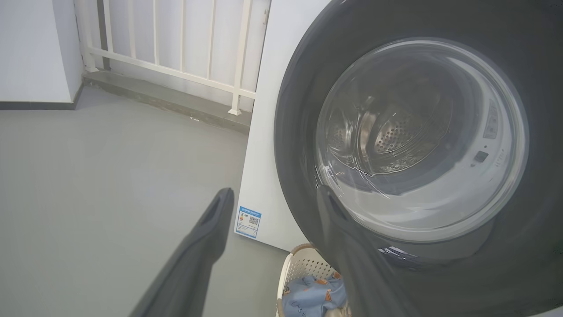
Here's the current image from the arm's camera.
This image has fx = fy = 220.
With the gripper opened to 3 centimeters, will the blue label sticker near [249, 217] fit between the fingers? Answer yes or no. Answer: no
If I drew a straight line from the light blue printed cloth near [313, 295] to the blue label sticker near [249, 217], how long would it be? Report lengths in cm. Round it. Answer: 25 centimeters
How far is the basket near [305, 263] away from the white railing near [89, 49]? Report lengths in cm. Round it. Answer: 168 centimeters
